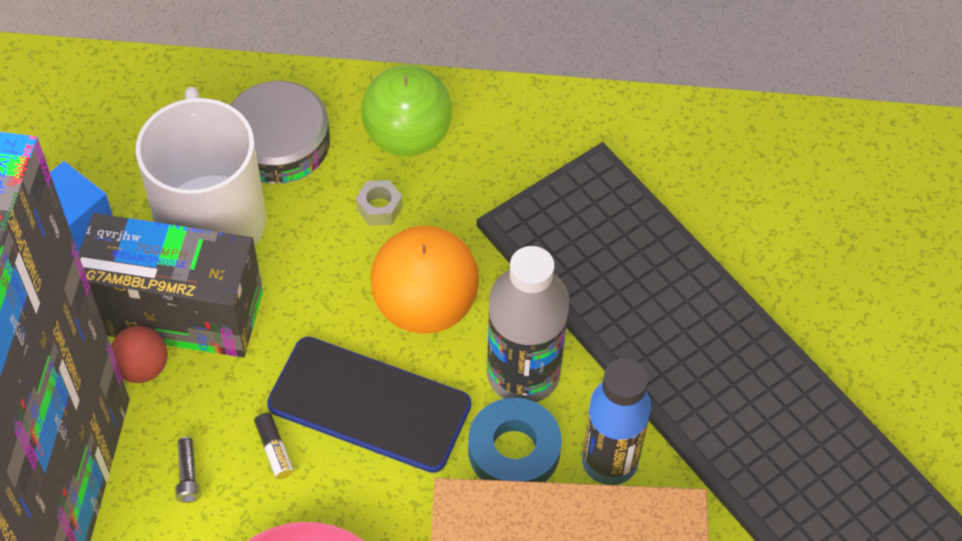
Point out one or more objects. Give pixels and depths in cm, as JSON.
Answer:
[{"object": "box", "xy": [173, 282], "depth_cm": 122.9}, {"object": "can", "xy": [285, 129], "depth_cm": 135.9}]

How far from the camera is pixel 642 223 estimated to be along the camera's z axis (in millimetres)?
1342

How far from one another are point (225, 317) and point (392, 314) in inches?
4.90

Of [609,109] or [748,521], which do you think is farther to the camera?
[609,109]

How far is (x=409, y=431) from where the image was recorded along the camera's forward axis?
124.9 cm

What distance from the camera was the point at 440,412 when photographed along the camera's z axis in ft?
4.126

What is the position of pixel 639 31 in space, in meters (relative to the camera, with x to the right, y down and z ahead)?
(0.236, -0.355, 2.501)

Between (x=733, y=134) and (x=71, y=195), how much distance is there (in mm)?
542

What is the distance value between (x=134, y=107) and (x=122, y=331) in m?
0.239

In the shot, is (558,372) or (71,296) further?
(558,372)

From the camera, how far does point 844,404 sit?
4.134 ft

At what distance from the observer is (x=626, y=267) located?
131.8 centimetres

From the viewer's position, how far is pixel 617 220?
1340 mm

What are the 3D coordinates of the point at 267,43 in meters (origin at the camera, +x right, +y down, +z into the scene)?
(-0.315, -0.335, 2.478)

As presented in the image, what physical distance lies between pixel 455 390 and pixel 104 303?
0.884ft

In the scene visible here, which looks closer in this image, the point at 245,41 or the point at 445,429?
the point at 445,429

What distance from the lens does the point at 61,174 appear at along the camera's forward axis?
4.280 ft

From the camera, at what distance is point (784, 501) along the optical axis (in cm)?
121.5
